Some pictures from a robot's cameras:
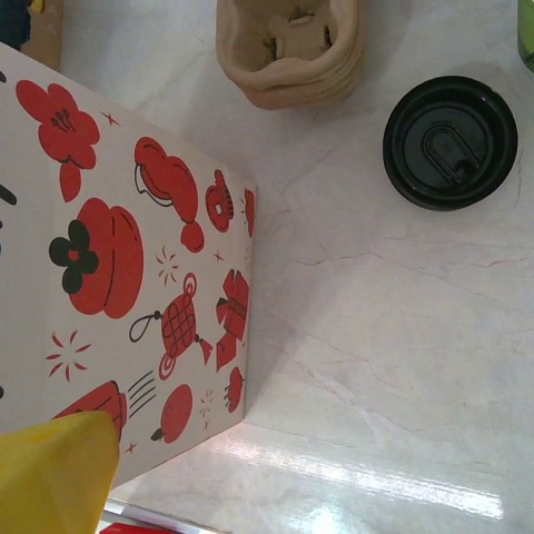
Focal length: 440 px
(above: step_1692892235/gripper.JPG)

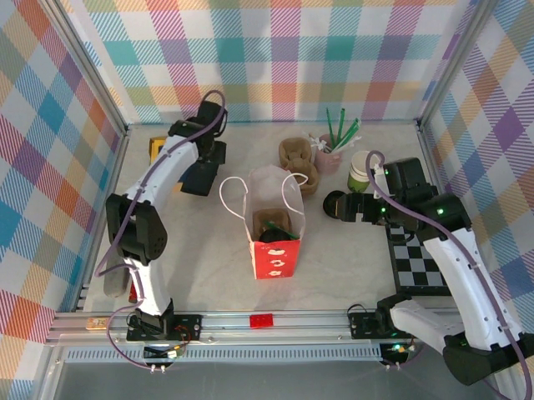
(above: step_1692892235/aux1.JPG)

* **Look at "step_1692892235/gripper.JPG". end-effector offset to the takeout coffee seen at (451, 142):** right: 8.9 cm, up: 1.4 cm, forward: 25.7 cm
